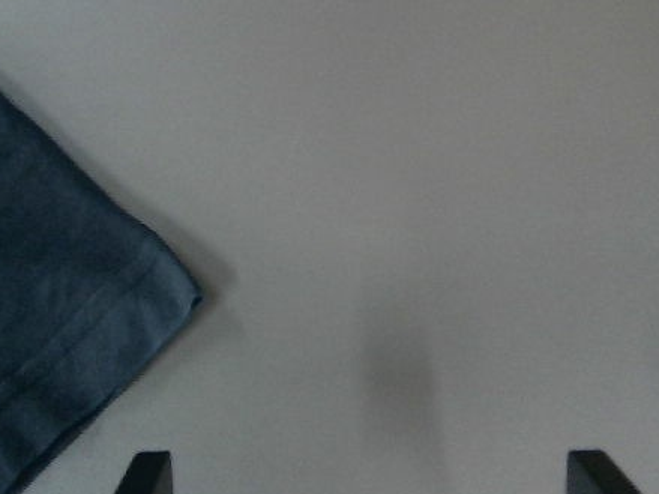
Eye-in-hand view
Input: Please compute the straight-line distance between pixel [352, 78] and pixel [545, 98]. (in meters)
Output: 0.060 m.
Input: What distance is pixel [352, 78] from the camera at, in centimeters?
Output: 22.2 cm.
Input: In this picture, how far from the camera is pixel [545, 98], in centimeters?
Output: 21.3 cm.
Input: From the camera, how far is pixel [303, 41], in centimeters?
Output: 22.7 cm.
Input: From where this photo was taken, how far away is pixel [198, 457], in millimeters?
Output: 200 mm.
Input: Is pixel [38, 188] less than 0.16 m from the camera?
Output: Nope.
